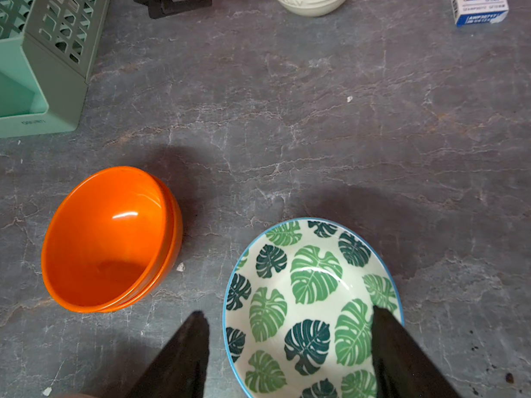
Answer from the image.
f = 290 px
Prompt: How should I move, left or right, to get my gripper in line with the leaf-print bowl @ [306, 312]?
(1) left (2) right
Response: 2

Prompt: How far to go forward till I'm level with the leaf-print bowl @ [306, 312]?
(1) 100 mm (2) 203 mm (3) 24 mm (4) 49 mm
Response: 1

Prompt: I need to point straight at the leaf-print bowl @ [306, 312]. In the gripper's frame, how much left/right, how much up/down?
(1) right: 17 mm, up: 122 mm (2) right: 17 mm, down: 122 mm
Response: 2

